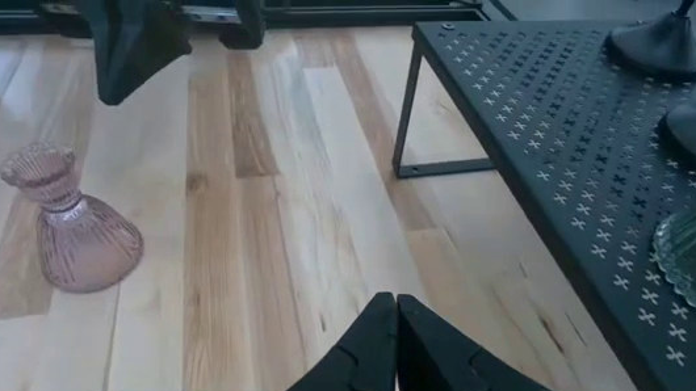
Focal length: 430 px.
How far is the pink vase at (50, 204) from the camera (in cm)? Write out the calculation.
Physical size ≈ 10.1 cm
Opposite edges: (9, 156), (116, 282)
Size in pixels = √((116 − 9)² + (282 − 156)²) = 165 px
Distance = focal length × physical size / size in pixels = 430 × 10.1 / 165 = 26.3 cm
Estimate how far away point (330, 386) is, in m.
0.061
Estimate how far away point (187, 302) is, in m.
0.299
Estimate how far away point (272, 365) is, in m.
0.275
